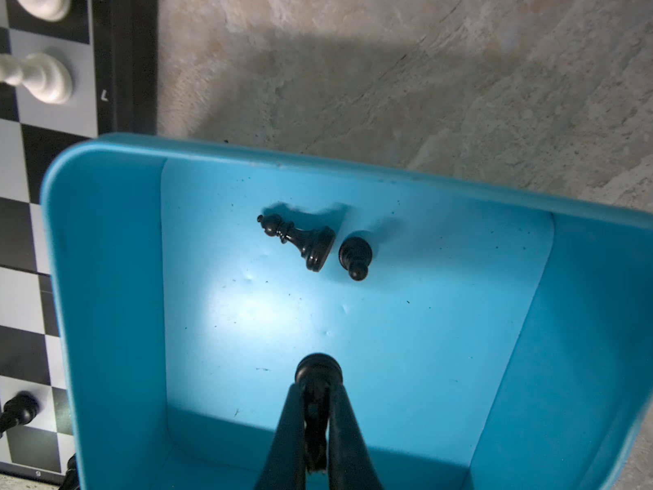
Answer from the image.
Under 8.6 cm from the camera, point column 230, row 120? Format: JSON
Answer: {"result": false}
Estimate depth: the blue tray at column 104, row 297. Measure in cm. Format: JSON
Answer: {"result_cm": 10}
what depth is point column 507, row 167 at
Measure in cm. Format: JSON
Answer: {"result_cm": 12}
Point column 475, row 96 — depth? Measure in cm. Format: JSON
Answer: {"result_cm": 12}
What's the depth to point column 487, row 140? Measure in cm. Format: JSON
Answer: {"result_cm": 12}
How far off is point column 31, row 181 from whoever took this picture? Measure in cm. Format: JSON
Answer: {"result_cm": 11}
